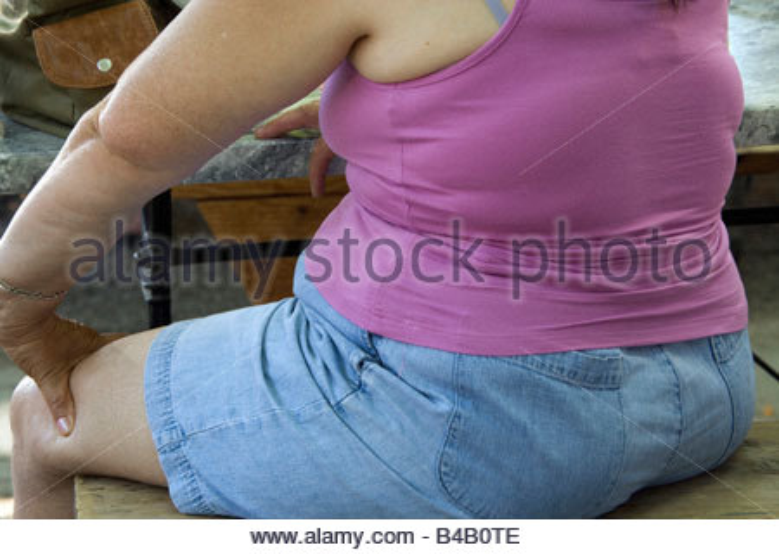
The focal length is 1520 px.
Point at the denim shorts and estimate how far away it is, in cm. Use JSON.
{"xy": [426, 421], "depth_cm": 129.9}
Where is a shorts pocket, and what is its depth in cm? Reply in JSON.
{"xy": [535, 435], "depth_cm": 130.0}
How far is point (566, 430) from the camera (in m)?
1.30
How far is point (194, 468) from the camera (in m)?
1.36
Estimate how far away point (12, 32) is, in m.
1.84
